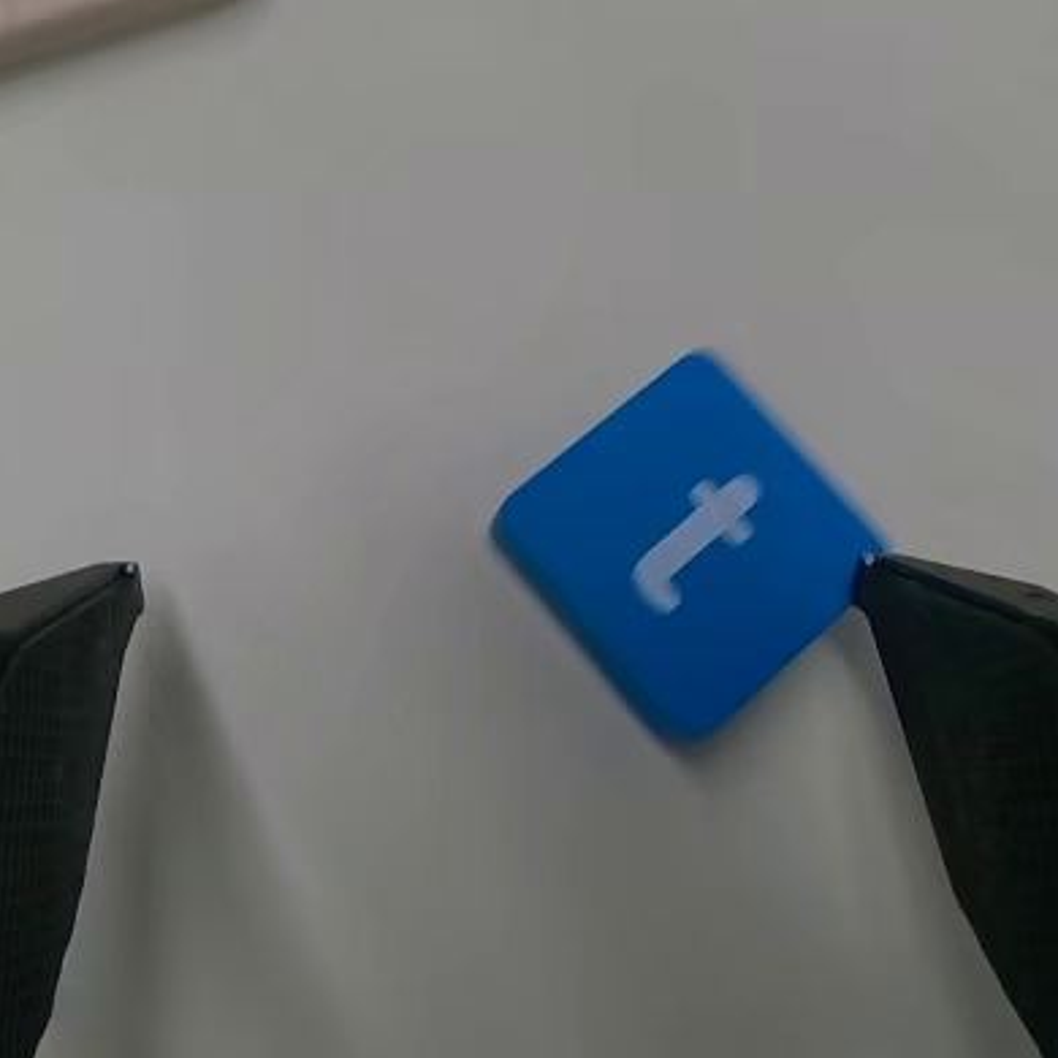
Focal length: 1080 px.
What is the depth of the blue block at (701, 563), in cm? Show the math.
Real size ≈ 2.9 cm
Opposite edges: (586, 438), (791, 659)
Size in pixels = sqrt((791 - 586)^2 + (659 - 438)^2) = 301 px
Depth = focal length * real size / size in pixels = 1080 * 2.9 / 301 = 10.4 cm
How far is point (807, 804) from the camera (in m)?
0.106
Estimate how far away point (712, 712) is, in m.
0.103
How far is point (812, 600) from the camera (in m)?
0.105
